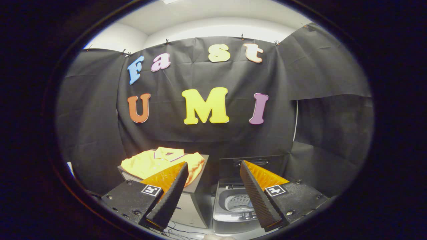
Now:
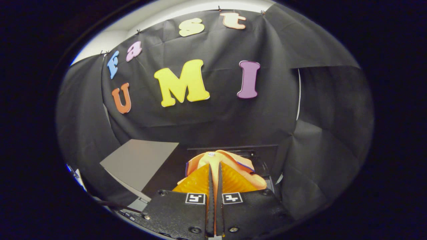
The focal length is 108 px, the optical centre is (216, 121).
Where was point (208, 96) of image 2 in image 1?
[227, 120]
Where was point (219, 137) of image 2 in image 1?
[229, 155]
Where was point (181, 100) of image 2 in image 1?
[204, 121]
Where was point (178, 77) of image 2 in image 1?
[204, 100]
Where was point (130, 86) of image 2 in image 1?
[152, 97]
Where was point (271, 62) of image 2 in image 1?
[277, 94]
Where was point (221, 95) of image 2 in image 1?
[237, 120]
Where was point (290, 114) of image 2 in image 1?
[288, 137]
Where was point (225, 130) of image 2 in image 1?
[235, 149]
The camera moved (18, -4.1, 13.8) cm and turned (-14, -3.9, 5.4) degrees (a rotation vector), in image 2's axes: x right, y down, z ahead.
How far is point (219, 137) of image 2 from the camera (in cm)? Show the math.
In image 1: (229, 155)
Lens distortion: too large to triangulate
Depth by eye ≈ 82.0 cm
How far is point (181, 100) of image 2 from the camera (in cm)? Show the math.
In image 1: (204, 121)
Lens distortion: small
Corrected for the turn = (204, 121) rotated by (14, 3.9, -5.4) degrees = (210, 95)
Disparity in x = 210 - 181 = 29 px
Pixels from centre = 210 - 216 = -6 px
Depth = (focal length · move right - pixels from centre · move ahead) / disparity = (108 · 18 - (-6) · 13.8) / 29 = (1944 - (-82.8)) / 29 = 2026.8 / 29 = 69.9 cm
